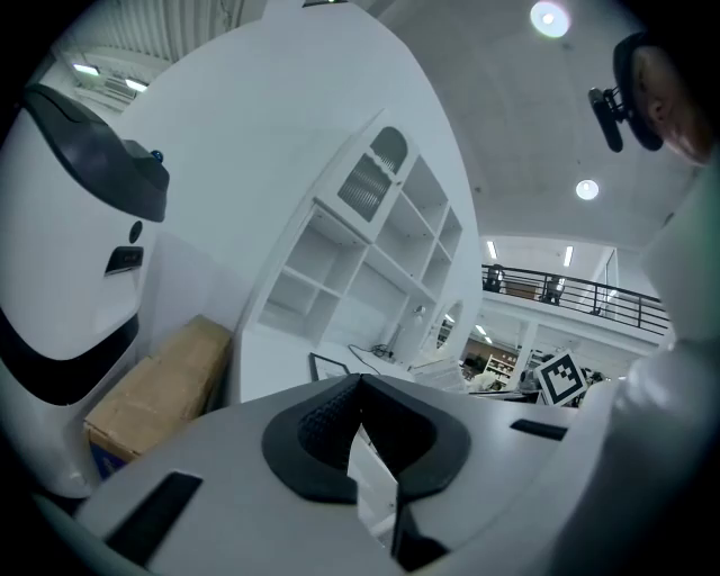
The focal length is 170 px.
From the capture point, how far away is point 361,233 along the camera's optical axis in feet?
2.152

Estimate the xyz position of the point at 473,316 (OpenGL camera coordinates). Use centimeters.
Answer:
(169.0, -41.7, -225.9)

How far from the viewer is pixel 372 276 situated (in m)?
1.054

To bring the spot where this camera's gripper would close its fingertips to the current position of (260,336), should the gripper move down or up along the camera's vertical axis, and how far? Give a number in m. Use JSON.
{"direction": "down", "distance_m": 0.109}

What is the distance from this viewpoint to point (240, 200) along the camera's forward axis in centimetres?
59.1

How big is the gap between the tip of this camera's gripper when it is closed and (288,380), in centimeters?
36.5

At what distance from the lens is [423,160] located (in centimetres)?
80.6

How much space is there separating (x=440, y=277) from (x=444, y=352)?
3.868 feet

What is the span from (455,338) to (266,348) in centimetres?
215.1

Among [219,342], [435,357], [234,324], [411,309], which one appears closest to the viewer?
[219,342]

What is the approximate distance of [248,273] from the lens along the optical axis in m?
0.668

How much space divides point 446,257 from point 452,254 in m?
0.087

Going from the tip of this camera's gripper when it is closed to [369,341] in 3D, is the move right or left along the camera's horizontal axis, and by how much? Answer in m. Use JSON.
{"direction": "right", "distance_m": 0.057}

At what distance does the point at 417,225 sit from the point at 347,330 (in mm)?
760

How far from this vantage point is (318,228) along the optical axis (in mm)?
757

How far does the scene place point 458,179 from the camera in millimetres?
1486

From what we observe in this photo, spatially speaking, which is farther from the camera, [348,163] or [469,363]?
[469,363]

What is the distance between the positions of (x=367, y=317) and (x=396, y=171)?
2.782ft

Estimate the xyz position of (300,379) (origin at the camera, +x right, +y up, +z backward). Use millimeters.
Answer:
(-157, -241, -406)

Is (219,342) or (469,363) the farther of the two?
(469,363)

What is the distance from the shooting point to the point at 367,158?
0.608m

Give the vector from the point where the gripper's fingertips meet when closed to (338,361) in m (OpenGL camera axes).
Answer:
(-0.099, -0.247, -0.554)

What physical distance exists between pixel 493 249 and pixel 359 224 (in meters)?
5.791

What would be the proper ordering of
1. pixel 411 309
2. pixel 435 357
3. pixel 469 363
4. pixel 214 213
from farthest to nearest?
pixel 469 363, pixel 435 357, pixel 411 309, pixel 214 213

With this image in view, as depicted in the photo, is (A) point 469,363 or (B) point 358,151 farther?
(A) point 469,363

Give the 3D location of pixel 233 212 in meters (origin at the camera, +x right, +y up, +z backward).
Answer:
(-0.536, 0.326, -0.586)

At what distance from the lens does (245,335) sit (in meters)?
0.466
